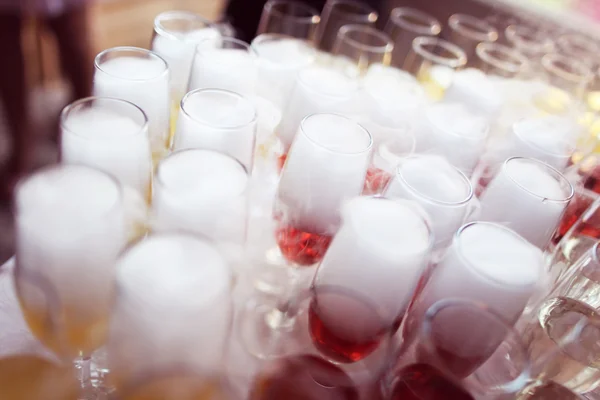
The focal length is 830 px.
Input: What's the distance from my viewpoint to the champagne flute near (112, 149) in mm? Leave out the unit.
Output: 462
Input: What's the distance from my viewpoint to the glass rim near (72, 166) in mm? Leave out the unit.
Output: 437
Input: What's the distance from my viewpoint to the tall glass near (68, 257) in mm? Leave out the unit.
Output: 403
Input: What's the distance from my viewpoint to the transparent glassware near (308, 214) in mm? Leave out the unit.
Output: 507
